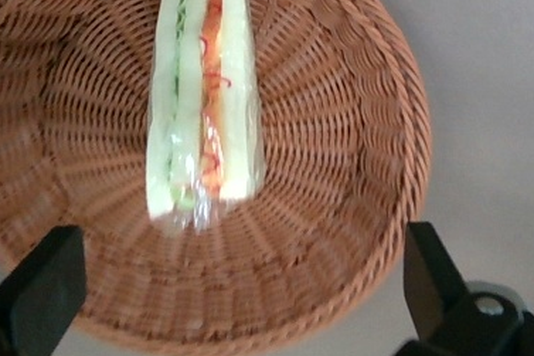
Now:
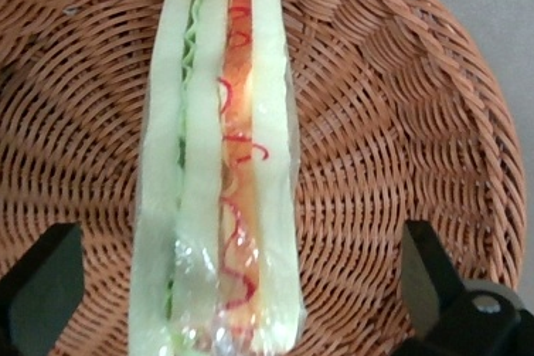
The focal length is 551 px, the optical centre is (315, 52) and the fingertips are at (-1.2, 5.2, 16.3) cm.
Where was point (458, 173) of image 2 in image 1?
[383, 98]
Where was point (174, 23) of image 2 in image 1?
[171, 0]
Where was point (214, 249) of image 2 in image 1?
[196, 141]
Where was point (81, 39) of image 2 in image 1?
[111, 15]
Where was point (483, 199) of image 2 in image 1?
[399, 115]
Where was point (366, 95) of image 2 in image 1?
[318, 45]
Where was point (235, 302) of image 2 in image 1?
[208, 170]
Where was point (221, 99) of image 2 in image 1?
[201, 50]
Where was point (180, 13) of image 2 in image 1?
out of view
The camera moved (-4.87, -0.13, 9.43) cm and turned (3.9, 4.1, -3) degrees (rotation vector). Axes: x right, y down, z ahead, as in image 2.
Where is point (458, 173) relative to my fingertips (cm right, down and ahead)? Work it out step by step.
Same point in image 1: (383, 98)
Lens distortion: small
With the camera's turn undone = (383, 98) rotated by (-3.9, -4.1, 3) degrees = (340, 138)
Shift in x = 340 - 458 = -118 px
Pixels from centre = 340 - 315 = 25 px
Depth = (focal length * move right - pixels from centre * move ahead) / shift = (551 * (-4.87) - 25 * 9.43) / (-118) = (-2683.37 - 235.75) / (-118) = -2919.12 / (-118) = 24.7 cm
Right of the camera = (x - centre x) * depth / focal length = (458 - 315) * 24.7 / 551 = 6.4 cm
Down from the camera = (y - centre y) * depth / focal length = (173 - 52) * 24.7 / 551 = 5.4 cm
Offset = (right, down, depth) - fingertips = (6.4, 5.4, 24.7) - (-1.2, 5.2, 16.3) = (7.6, 0.2, 8.4) cm
Is that point where the fingertips would close? no
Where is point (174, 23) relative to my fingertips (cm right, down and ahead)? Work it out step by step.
Same point in image 1: (171, 0)
Lens distortion: small
With the camera's turn undone = (171, 0) rotated by (-3.9, -4.1, 3) degrees = (131, 28)
Shift in x = 131 - 174 = -43 px
Pixels from centre = 131 - 315 = -184 px
Depth = (focal length * move right - pixels from centre * move ahead) / shift = (551 * (-4.87) - (-184) * 9.43) / (-43) = (-2683.37 - (-1735.12)) / (-43) = -948.25 / (-43) = 22.1 cm
Right of the camera = (x - centre x) * depth / focal length = (174 - 315) * 22.1 / 551 = -5.7 cm
Down from the camera = (y - centre y) * depth / focal length = (23 - 52) * 22.1 / 551 = -1.2 cm
Offset = (right, down, depth) - fingertips = (-5.7, -1.2, 22.1) - (-1.2, 5.2, 16.3) = (-4.5, -6.4, 5.8) cm
Is that point where the fingertips would close? no
